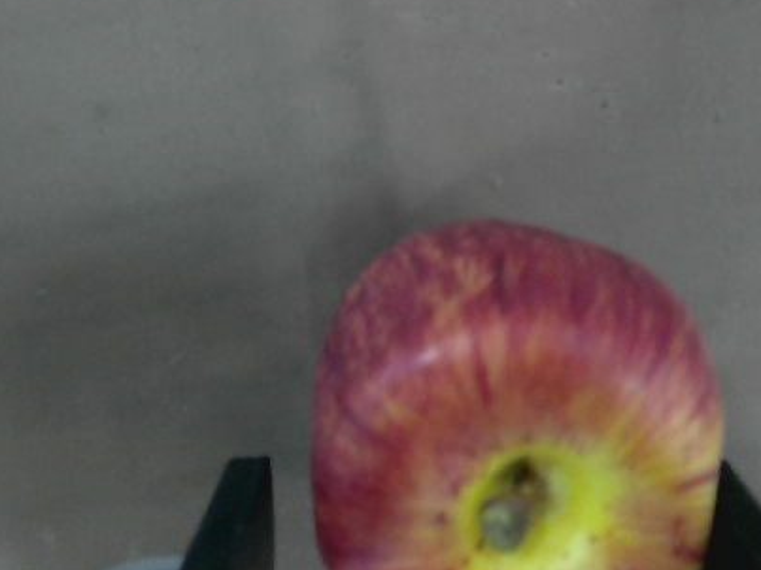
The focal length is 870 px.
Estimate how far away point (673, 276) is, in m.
0.173
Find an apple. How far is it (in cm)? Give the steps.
Pixel: (520, 412)
Opposite edges: (314, 443), (720, 443)
Size in pixels = 720 − 314 = 406 px
Physical size ≈ 5.5 cm
Distance from the camera = focal length × physical size ÷ size in pixels = 870 × 5.5 ÷ 406 = 11.8 cm
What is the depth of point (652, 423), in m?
0.113
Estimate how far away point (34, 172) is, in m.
0.165
